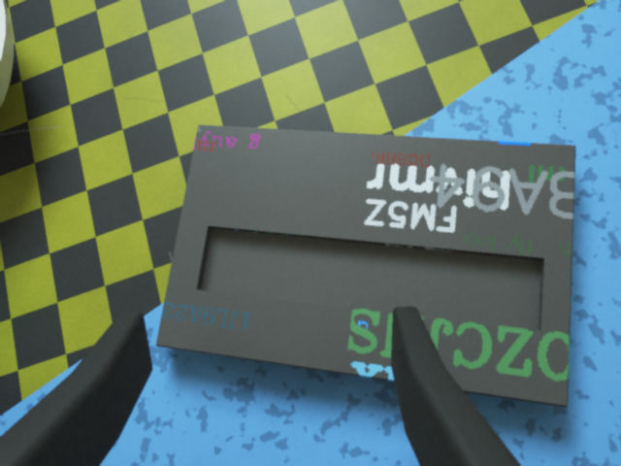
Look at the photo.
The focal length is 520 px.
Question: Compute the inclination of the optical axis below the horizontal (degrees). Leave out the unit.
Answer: 73

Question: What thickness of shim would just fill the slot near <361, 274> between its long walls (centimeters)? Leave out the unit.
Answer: 2

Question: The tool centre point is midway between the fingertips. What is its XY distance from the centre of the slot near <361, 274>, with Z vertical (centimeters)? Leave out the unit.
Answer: 3

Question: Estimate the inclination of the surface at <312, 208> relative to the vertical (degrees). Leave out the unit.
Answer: 90

